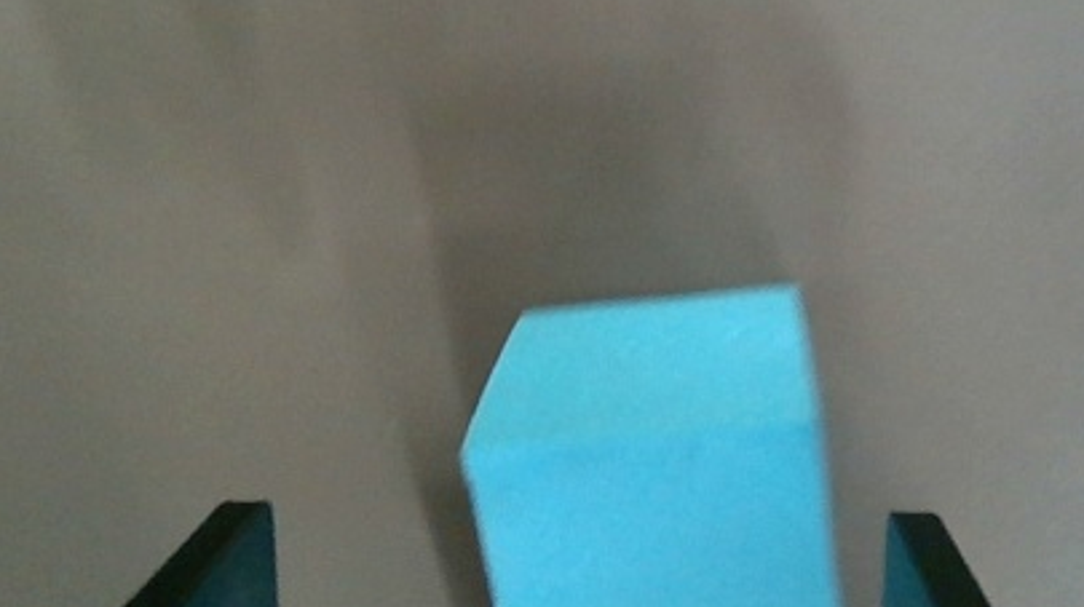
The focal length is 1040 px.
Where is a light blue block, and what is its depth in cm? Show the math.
Position in the image: (643, 455)
Edge pixels: (484, 547), (827, 507)
Apparent size = sqrt((827 - 484)^2 + (547 - 507)^2) = 345 px
Real size: about 5.6 cm
Depth = focal length * real size / apparent size = 1040 * 5.6 / 345 = 16.9 cm
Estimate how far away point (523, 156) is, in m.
0.219
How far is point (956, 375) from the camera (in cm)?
21.7
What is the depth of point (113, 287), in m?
0.243
